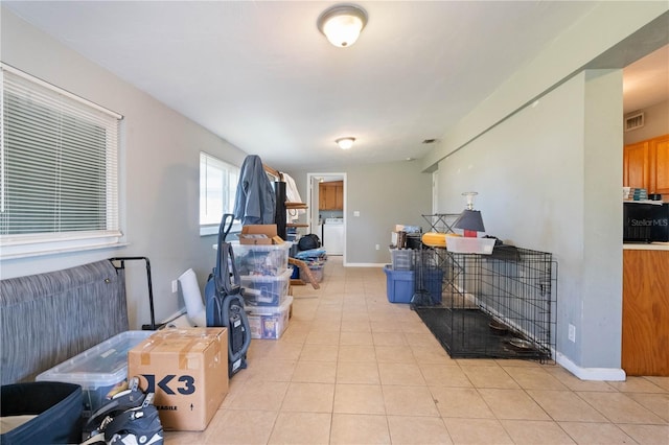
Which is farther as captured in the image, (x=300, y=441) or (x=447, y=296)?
(x=447, y=296)

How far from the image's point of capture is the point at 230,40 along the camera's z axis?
1681 mm

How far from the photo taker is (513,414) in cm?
150

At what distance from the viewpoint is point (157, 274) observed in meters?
2.48

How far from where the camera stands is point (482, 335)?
8.19 ft

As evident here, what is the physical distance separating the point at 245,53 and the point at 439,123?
8.73 feet

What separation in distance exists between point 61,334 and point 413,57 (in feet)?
9.16

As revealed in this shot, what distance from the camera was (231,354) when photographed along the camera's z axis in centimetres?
185

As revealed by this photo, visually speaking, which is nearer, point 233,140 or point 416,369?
point 416,369

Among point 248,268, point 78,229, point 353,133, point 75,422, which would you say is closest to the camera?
point 75,422

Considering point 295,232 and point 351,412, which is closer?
point 351,412

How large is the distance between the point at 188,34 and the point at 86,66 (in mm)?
795

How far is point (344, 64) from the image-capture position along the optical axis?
6.61ft

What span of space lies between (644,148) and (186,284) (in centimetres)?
523

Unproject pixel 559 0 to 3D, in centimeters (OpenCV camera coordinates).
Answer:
(125, -123, 153)

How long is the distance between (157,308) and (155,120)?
168cm

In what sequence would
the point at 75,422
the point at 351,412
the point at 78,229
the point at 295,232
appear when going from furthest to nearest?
the point at 295,232 → the point at 78,229 → the point at 351,412 → the point at 75,422

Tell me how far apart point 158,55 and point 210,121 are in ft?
4.20

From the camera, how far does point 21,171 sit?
1493mm

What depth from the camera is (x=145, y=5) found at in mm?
1380

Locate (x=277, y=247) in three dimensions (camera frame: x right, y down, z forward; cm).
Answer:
(-52, 23, 252)

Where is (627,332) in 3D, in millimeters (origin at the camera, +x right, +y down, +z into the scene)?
(1963, 738, 1839)

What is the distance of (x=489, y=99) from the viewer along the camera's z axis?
112 inches
